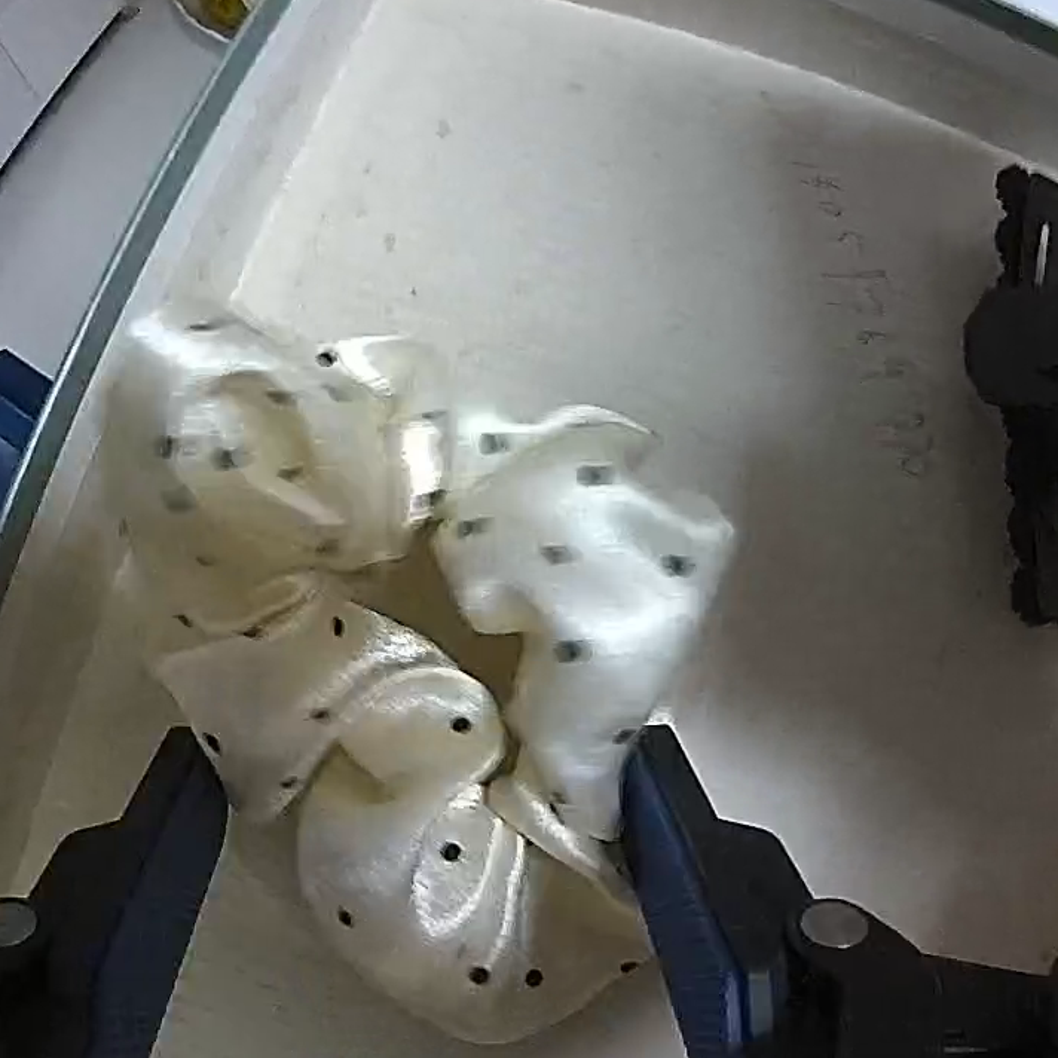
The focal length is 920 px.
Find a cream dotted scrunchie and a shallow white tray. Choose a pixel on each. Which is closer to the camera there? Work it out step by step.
Cream dotted scrunchie: at (455, 855), depth: about 10.1 cm
Shallow white tray: at (636, 143), depth: about 15.8 cm
Depths: 10.1 < 15.8
Closer to the camera: cream dotted scrunchie
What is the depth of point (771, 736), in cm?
12.9
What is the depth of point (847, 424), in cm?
14.0
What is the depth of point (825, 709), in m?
0.13
